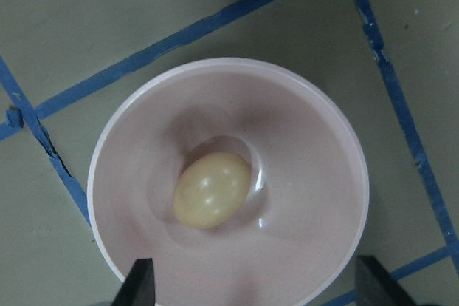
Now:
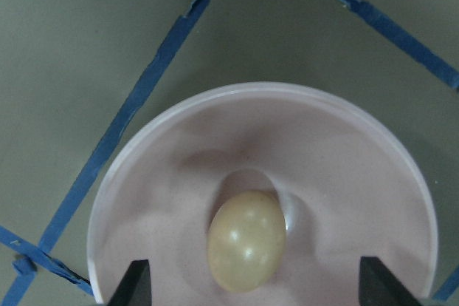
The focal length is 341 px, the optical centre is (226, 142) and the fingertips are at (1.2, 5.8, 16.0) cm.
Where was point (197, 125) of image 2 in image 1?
[225, 83]
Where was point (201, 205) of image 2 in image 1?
[189, 147]
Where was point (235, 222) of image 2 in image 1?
[210, 172]
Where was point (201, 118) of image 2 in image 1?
[232, 79]
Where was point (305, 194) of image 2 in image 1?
[271, 181]
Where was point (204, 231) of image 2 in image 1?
[180, 168]
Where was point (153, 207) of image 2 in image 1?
[153, 128]
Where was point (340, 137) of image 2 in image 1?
[324, 149]
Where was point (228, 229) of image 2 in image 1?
[202, 175]
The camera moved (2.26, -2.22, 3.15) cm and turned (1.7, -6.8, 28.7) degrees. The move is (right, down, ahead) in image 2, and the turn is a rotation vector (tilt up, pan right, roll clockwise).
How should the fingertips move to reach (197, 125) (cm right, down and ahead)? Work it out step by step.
Match in image 1: (225, 83)
Lens distortion: small
Corrected for the turn = (225, 83) rotated by (-1.7, 6.8, -28.7) degrees = (238, 91)
Disparity in x = 238 - 197 = 41 px
Pixels from centre = 238 - 226 = 12 px
Depth = (focal length · move right - pixels from centre · move ahead) / disparity = (341 · 2.26 - 12 · 3.15) / 41 = (770.66 - 37.8) / 41 = 732.86 / 41 = 17.9 cm
Right of the camera = (x - centre x) · depth / focal length = (197 - 226) · 17.9 / 341 = -1.5 cm
Down from the camera = (y - centre y) · depth / focal length = (125 - 142) · 17.9 / 341 = -0.9 cm
From the fingertips = (right, down, depth) - fingertips = (-1.5, -0.9, 17.9) - (1.2, 5.8, 16.0) = (-2.7, -6.7, 1.9) cm
Between the fingers? no
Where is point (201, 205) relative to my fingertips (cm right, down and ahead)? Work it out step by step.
Match in image 1: (189, 147)
Lens distortion: small
Corrected for the turn = (189, 147) rotated by (-1.7, 6.8, -28.7) degrees = (237, 164)
Disparity in y = 164 - 205 = -41 px
Pixels from centre = 164 - 142 = 22 px
Depth = (focal length · move down - pixels from centre · move ahead) / disparity = (341 · (-2.22) - 22 · 3.15) / (-41) = (-757.02 - 69.3) / (-41) = -826.32 / (-41) = 20.2 cm
Right of the camera = (x - centre x) · depth / focal length = (201 - 226) · 20.2 / 341 = -1.5 cm
Down from the camera = (y - centre y) · depth / focal length = (205 - 142) · 20.2 / 341 = 3.7 cm
From the fingertips = (right, down, depth) - fingertips = (-1.5, 3.7, 20.2) - (1.2, 5.8, 16.0) = (-2.7, -2.1, 4.2) cm
Between the fingers? no
